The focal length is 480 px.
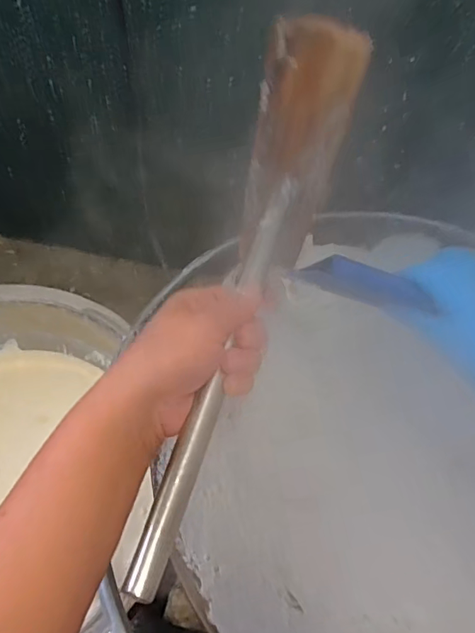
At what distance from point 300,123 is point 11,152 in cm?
97.1

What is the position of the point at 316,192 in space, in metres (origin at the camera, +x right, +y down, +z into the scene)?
(0.061, -0.096, 0.372)

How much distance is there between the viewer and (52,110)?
38.29 inches

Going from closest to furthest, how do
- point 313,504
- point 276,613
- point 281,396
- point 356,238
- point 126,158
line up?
1. point 276,613
2. point 313,504
3. point 281,396
4. point 356,238
5. point 126,158

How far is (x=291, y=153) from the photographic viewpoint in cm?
34.9

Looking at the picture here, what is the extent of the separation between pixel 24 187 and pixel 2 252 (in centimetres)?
20.5

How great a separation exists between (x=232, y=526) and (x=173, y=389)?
0.24 meters

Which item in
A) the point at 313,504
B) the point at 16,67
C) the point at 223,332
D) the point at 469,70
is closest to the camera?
the point at 223,332

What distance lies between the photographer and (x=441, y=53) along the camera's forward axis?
0.74 m

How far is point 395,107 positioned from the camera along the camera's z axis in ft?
2.71

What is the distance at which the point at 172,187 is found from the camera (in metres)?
1.05

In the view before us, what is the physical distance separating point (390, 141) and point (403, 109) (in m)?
0.07

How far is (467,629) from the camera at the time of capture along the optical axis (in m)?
0.41

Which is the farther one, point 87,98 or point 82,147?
point 82,147

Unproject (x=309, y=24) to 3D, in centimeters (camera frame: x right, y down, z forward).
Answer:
(4.1, -16.4, 26.9)

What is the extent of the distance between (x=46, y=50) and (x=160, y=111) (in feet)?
0.72

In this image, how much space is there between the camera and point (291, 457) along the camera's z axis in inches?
18.94

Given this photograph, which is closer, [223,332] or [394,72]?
[223,332]

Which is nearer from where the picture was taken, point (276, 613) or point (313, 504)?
point (276, 613)

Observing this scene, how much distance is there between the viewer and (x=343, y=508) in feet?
1.53

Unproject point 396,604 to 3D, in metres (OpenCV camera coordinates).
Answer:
(0.139, 0.251, 0.418)

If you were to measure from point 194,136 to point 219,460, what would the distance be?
2.291 ft

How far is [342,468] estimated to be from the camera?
1.587 feet
